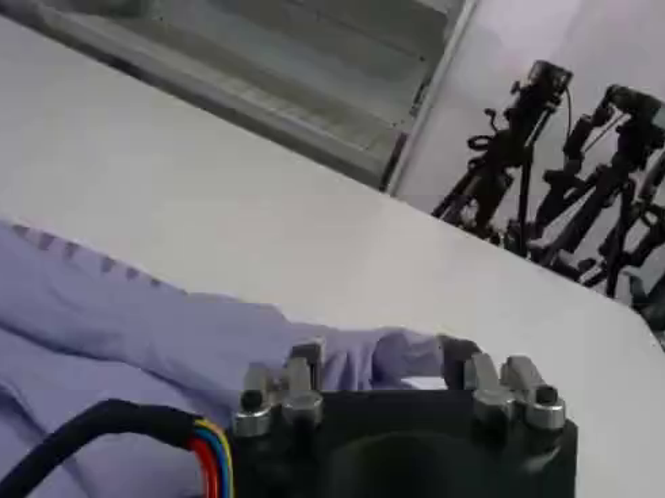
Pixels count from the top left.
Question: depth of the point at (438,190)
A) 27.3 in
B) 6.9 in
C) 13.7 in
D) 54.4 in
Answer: D

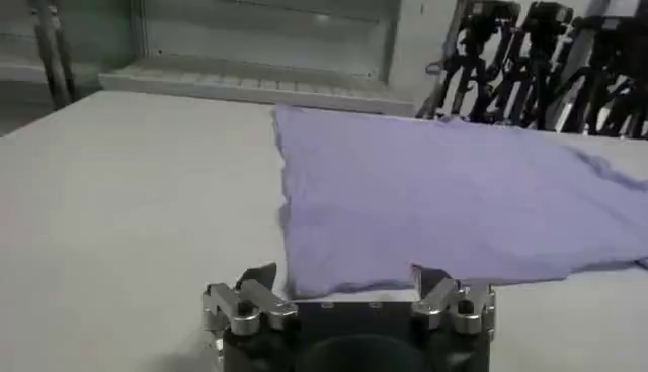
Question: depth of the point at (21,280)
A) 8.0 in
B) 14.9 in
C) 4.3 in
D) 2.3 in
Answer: A

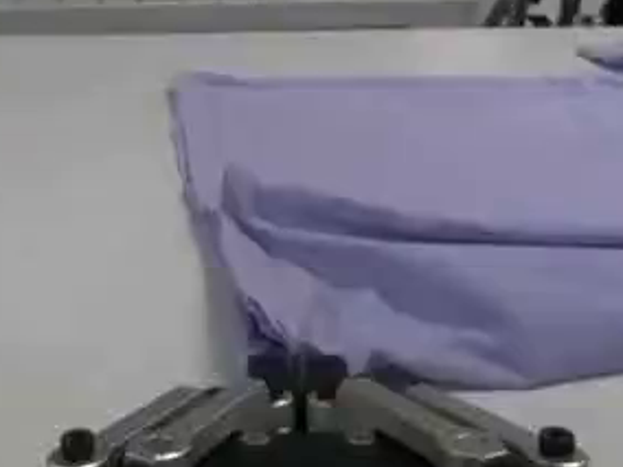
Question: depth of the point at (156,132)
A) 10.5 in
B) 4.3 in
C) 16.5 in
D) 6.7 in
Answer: C

